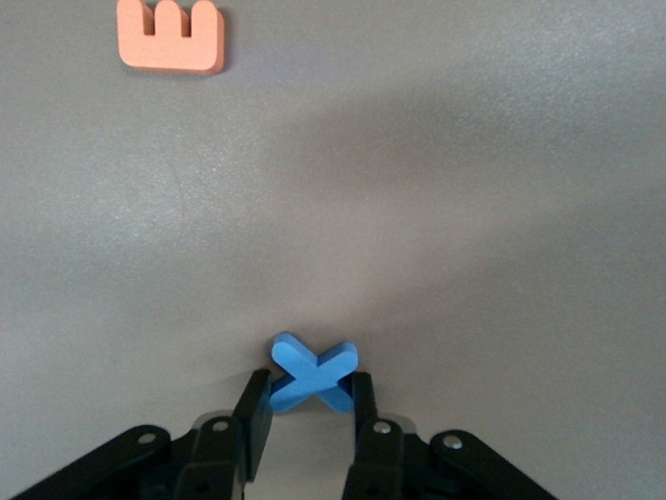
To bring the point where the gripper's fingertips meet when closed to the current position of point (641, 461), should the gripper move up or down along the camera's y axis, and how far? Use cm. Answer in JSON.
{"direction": "down", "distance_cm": 2.1}

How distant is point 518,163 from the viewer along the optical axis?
0.138 metres

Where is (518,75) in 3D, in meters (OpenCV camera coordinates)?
(0.060, -0.059, 0.132)

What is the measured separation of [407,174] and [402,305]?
4.8 centimetres

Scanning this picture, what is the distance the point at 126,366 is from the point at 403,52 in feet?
0.515

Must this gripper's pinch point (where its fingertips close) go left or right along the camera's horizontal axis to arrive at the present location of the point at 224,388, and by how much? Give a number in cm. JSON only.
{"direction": "left", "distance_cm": 3.5}

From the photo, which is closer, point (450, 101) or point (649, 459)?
point (450, 101)

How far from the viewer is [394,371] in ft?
0.515

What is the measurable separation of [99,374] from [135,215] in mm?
69

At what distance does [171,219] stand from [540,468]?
177mm

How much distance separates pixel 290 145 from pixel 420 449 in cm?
10.5

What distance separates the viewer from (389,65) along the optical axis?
0.133m

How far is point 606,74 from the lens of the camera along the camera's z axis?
131 mm

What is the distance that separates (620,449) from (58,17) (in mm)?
261

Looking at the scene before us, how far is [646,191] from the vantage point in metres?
0.138

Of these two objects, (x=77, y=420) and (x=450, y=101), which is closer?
(x=450, y=101)

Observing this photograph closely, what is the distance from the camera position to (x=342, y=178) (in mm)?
142

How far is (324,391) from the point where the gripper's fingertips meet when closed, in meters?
0.019

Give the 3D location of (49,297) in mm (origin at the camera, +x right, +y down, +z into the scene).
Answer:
(-112, 17, 156)

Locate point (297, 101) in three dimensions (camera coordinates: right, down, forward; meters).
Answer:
(-0.013, -0.052, 0.136)

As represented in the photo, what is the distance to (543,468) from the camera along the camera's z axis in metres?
0.164

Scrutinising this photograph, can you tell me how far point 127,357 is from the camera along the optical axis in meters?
0.161

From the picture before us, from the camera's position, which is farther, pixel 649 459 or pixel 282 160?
pixel 649 459

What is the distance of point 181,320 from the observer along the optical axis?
156 mm

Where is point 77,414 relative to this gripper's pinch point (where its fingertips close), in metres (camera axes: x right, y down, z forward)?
(-0.098, 0.005, 0.003)
